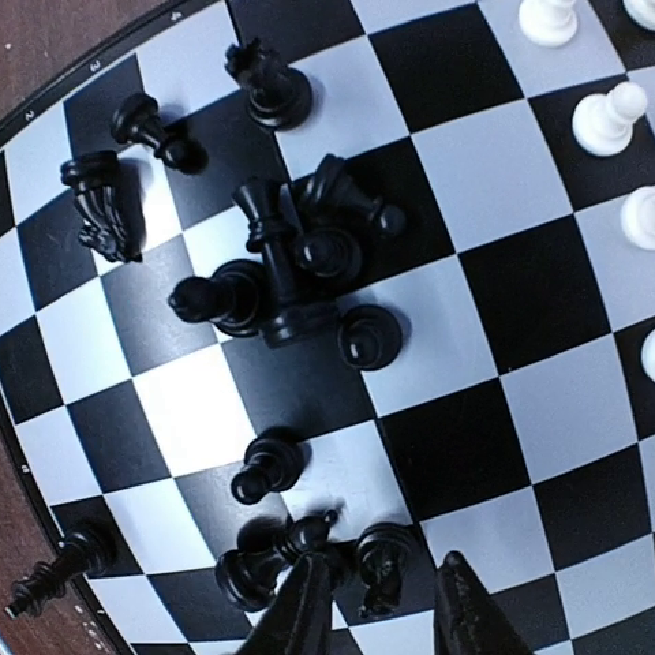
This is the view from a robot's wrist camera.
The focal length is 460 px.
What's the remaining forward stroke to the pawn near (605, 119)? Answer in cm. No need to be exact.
4
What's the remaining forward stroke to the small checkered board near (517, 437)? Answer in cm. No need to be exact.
3
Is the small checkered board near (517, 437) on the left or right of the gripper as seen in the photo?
right
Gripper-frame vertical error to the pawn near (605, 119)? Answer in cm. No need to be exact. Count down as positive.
-9
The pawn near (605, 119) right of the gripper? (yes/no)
yes
